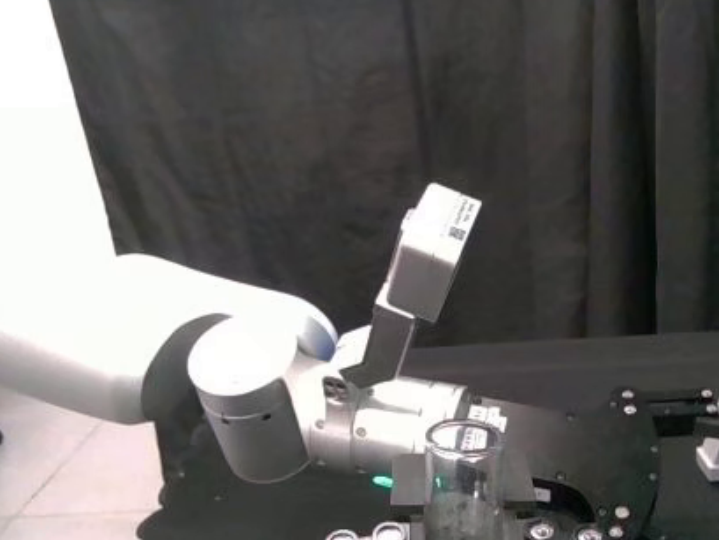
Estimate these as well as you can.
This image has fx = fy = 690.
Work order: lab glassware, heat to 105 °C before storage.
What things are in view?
A robot arm with a gripper and a box-shaped device mounted on it, a clear glass container, a dark curtain, a black-covered table and part of a tiled floor are in view.
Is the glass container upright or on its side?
Upright
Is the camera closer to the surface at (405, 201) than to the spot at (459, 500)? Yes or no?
no
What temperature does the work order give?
The work order gives a temperature of 105 °C.
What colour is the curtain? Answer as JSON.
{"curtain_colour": "black"}
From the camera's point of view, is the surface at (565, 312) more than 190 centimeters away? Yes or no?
no
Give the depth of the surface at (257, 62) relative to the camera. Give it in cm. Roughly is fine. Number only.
118
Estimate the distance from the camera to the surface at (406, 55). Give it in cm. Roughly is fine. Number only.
112
